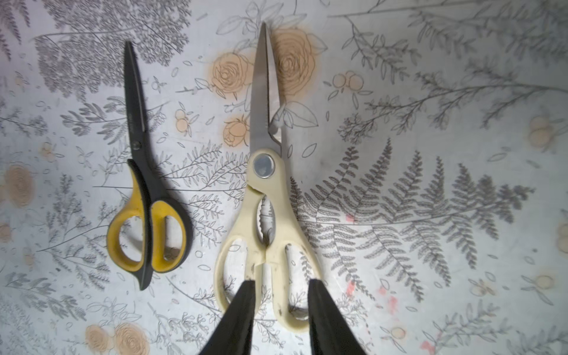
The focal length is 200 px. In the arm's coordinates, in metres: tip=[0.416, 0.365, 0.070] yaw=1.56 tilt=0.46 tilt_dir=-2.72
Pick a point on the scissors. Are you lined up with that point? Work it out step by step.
Scissors: at (151, 203)
Spot straight below the gripper: (297, 247)
Offset right in the picture: about -0.114 m
Offset up in the picture: about 0.028 m
Picture right, in the arm's axes = (cos(yaw), sin(yaw)) = (cos(1.56), sin(1.56)) = (0.011, 1.000)
Picture up, in the arm's axes = (-sin(yaw), cos(yaw)) = (-1.000, 0.011)
Move = offset right * picture right + offset up * picture up = -0.114 * (0.011, 1.000) + 0.028 * (-1.000, 0.011) = (-0.029, -0.114) m
Goal = tip + move = (0.416, 0.365) + (-0.029, -0.114) = (0.387, 0.251) m
Length of the move = sqrt((-0.029)^2 + (-0.114)^2) = 0.118 m
Lined up (within 0.02 m)? 0.118 >= 0.02, so no
